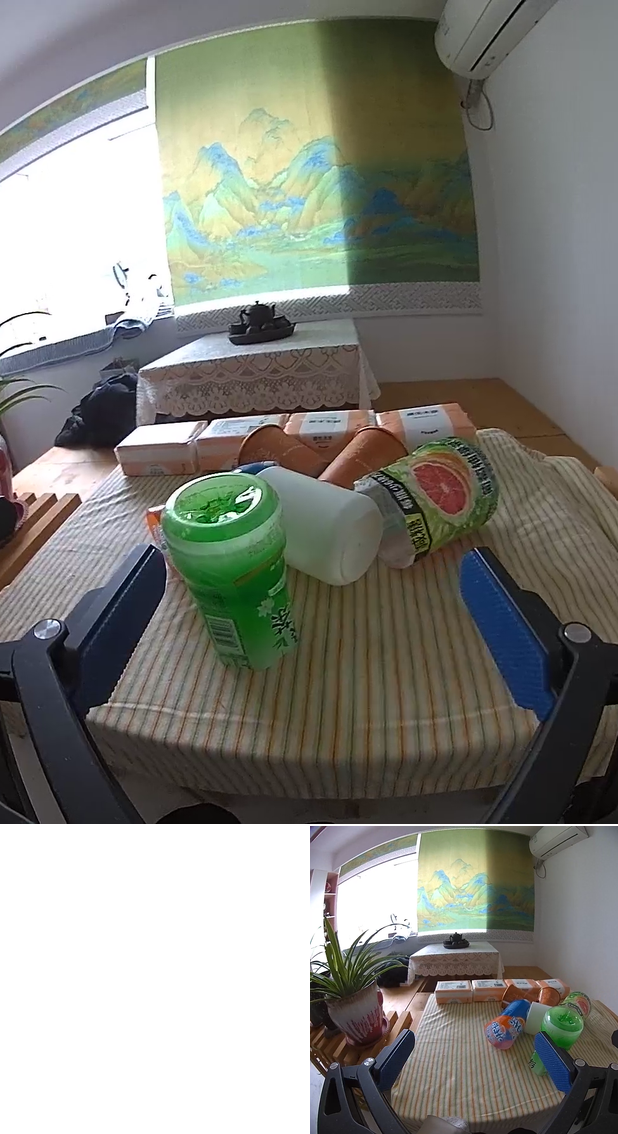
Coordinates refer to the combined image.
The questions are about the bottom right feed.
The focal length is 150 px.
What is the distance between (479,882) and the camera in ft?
4.794

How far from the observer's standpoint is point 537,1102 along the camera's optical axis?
0.146 meters

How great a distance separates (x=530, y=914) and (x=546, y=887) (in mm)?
426

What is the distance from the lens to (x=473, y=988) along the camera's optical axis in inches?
18.11

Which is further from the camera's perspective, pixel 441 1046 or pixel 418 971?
pixel 418 971

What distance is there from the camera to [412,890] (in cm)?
203.4

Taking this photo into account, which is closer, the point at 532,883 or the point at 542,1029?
the point at 542,1029

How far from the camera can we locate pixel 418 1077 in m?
0.210

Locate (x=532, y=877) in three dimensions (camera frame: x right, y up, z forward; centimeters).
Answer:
(83.6, 133.3, 138.4)

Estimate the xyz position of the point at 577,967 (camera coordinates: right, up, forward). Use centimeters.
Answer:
(100.2, 13.3, 101.2)

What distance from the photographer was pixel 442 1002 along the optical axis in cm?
44.9

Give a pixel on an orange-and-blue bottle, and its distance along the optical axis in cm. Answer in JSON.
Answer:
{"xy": [507, 1025], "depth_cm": 25.1}

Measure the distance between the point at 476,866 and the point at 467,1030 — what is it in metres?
1.827

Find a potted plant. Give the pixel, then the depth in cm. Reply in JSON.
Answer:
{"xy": [356, 1013], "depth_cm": 24.1}

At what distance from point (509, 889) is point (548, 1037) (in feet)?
6.135

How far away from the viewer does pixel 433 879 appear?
56.78 inches

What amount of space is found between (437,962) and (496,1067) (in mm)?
988

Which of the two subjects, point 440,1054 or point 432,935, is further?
point 432,935

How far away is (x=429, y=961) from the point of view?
113.4 centimetres
